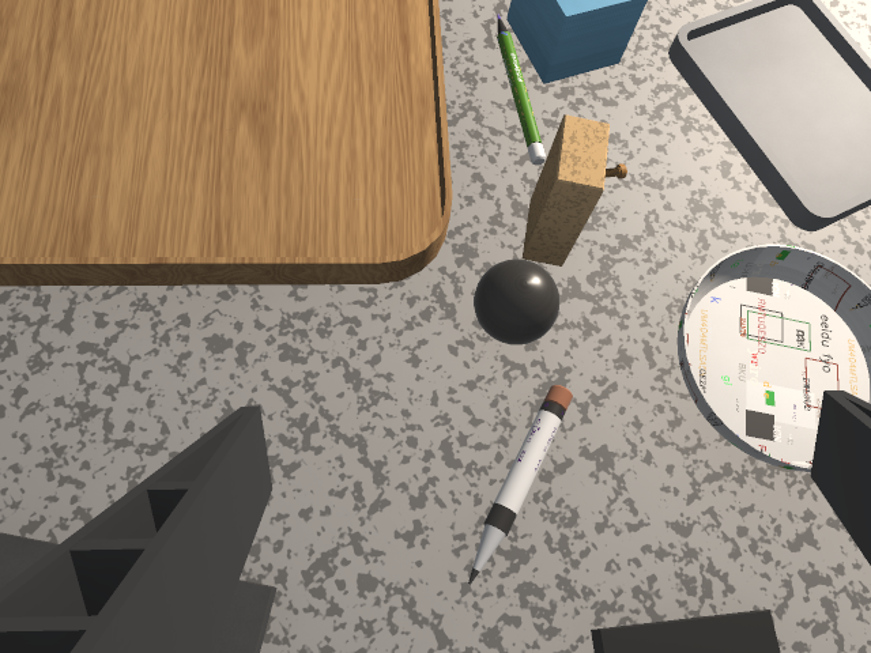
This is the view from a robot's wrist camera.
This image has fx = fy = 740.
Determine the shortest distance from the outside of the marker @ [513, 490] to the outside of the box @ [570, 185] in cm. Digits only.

6.6

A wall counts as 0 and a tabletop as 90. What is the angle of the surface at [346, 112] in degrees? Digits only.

90

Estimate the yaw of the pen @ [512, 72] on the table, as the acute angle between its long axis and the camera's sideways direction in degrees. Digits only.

79

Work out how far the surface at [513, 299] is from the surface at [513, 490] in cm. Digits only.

8.2

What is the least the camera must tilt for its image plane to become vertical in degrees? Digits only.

67

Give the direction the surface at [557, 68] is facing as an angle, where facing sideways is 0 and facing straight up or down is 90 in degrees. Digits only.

0

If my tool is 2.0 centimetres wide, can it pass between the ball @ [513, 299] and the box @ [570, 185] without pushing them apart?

No

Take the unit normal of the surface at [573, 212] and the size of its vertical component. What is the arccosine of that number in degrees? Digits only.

90

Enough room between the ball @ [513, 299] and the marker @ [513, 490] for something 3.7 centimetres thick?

No

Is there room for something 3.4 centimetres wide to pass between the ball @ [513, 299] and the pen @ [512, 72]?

Yes

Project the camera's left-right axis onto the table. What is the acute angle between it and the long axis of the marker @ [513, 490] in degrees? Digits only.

62

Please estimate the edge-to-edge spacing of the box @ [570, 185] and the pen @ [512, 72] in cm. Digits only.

2.2

